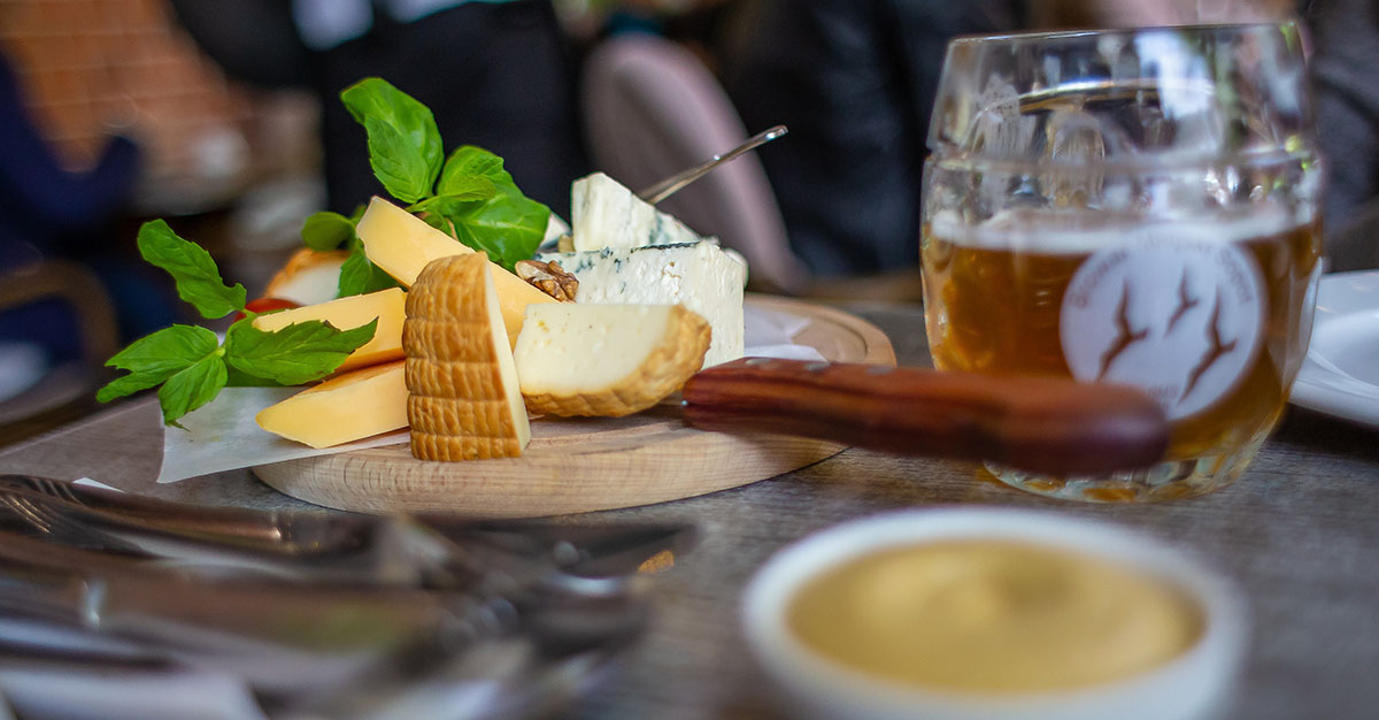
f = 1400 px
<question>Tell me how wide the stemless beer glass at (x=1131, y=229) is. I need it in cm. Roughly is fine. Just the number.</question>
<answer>10</answer>
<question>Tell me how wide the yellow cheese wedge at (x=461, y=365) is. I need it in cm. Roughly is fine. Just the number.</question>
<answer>3</answer>
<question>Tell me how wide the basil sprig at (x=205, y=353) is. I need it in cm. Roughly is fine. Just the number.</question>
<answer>5</answer>
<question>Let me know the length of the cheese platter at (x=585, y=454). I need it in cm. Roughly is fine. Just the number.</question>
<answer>18</answer>
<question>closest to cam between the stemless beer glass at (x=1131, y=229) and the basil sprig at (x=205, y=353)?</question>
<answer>stemless beer glass</answer>
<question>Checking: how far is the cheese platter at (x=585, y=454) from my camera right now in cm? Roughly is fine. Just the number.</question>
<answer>38</answer>
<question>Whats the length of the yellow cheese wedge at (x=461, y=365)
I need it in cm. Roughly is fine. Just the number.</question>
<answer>6</answer>
